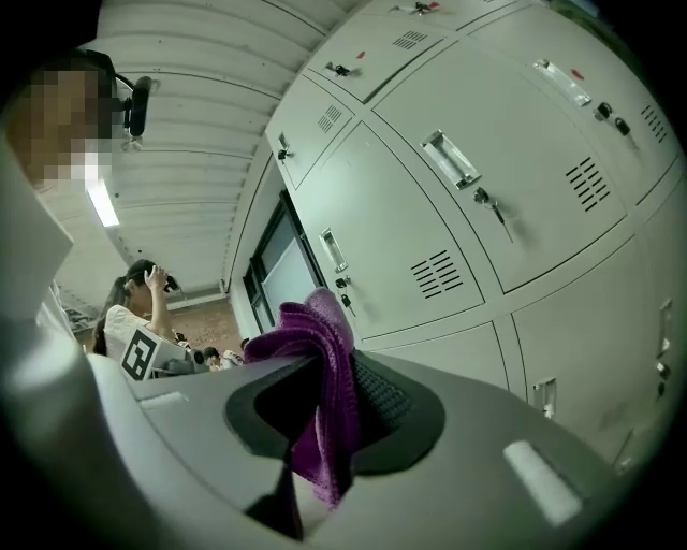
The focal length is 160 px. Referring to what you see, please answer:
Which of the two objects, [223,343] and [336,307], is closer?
[336,307]

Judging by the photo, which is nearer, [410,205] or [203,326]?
[410,205]

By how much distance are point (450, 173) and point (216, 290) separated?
15.804 feet

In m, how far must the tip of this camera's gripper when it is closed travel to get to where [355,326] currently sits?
0.278

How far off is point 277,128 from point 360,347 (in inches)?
31.77

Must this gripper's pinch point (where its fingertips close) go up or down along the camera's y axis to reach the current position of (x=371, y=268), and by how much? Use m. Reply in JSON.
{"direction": "up", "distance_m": 0.061}

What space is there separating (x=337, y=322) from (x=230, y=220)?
110.23 inches

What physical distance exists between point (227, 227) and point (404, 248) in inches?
112.30

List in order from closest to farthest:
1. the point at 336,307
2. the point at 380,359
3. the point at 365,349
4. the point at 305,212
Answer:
the point at 380,359, the point at 336,307, the point at 365,349, the point at 305,212

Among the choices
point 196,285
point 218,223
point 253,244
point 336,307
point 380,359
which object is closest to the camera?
point 380,359

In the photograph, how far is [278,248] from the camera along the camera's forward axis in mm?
2295

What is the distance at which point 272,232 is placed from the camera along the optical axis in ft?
7.740

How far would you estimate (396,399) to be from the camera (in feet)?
0.195

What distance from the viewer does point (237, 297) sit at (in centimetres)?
319.9

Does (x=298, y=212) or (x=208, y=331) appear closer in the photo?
(x=298, y=212)

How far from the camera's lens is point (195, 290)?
3.249 m

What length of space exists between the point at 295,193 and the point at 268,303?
2715mm

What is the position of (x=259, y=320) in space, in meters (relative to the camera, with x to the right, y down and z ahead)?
(-1.802, 1.064, 3.251)

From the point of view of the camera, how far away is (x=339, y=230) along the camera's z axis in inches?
14.23

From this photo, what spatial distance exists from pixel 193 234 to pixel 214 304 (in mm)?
2284

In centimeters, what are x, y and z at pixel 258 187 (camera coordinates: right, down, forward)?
(-99.2, -100.6, 167.8)

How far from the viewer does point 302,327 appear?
107 millimetres

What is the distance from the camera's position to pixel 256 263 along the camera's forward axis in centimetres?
287.5

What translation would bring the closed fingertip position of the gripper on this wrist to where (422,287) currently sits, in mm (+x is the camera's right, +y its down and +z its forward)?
(146, -27, 155)

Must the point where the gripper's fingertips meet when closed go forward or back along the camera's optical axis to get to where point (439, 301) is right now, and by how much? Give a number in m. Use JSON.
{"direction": "forward", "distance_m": 0.139}

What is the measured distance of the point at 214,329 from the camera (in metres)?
3.282

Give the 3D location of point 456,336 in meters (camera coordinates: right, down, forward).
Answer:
(0.194, 0.109, 0.230)
